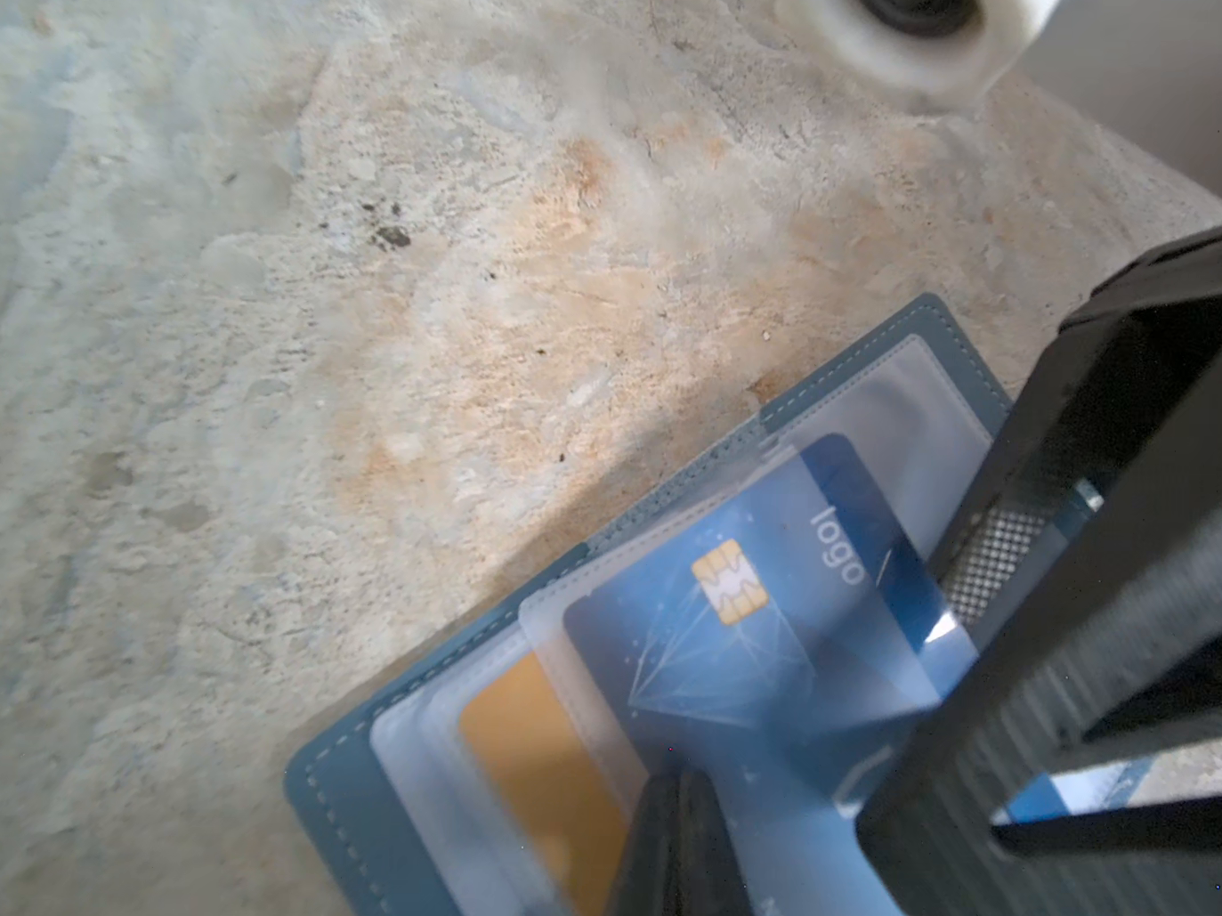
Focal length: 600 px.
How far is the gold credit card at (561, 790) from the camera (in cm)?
9.3
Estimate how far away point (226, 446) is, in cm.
10.3
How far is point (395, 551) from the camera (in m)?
0.107
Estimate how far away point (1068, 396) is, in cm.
9.2
